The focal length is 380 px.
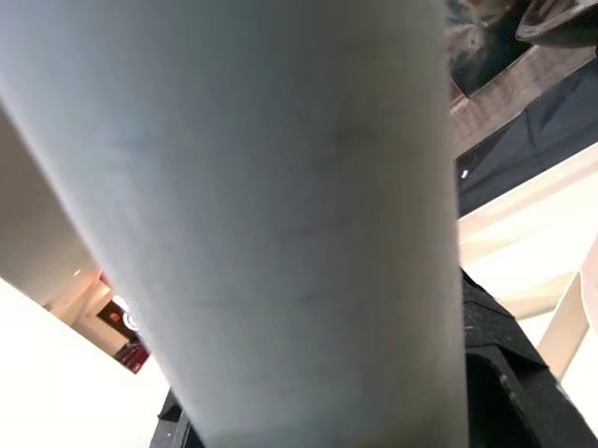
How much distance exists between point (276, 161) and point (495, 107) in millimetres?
1061

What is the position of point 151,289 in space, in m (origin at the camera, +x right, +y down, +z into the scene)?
(-0.021, 0.010, 0.053)

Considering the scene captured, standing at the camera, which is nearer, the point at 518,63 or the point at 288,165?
the point at 288,165

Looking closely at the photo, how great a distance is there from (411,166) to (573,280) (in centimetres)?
31.3

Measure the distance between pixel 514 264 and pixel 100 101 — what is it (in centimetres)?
41.4

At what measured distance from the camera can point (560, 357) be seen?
0.271 meters

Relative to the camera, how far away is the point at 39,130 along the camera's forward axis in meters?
0.045

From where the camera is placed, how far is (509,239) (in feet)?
1.350

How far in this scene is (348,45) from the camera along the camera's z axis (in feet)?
0.136

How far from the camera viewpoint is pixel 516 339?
0.068 metres

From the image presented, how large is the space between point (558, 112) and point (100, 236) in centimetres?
64.0

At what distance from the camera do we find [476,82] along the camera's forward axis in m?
0.935

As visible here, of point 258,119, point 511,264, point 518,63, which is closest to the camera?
point 258,119

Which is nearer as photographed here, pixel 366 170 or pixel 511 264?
pixel 366 170

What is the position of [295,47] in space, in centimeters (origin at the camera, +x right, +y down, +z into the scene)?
(0.0, -1.8, 4.1)

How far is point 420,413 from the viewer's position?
0.061m

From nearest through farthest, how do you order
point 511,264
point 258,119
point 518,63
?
point 258,119 → point 511,264 → point 518,63

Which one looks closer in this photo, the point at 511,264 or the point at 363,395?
the point at 363,395

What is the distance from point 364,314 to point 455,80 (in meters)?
1.049

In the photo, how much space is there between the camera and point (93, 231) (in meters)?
0.052

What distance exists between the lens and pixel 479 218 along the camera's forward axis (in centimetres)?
44.9

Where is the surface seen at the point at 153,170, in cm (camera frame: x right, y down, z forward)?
(-1.7, -0.6, 4.4)

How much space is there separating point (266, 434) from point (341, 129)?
48 millimetres
